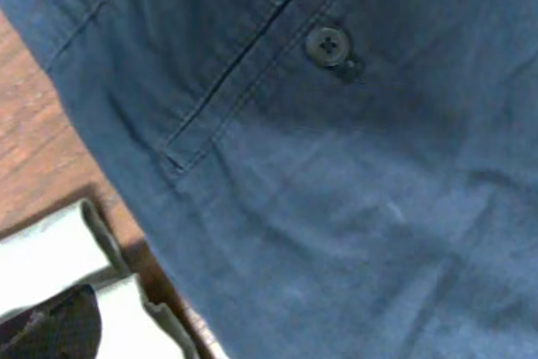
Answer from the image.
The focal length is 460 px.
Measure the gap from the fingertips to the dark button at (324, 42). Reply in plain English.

That's about 10.2 cm.

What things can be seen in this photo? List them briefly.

Dark blue buttoned garment, brown wood-look surface, white gripper parts

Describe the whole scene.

A dark blue piece of clothing with stitched seams and some creases covers most of the view, lying on a brown surface that looks like wood. A button is near the top of the cloth. White pieces with dark edges, likely part of the gripper, reach in from the lower left.

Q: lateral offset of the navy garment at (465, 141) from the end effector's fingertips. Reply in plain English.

5.1 cm to the right, roughly.

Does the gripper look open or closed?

Unclear; its jaws aren't fully visible

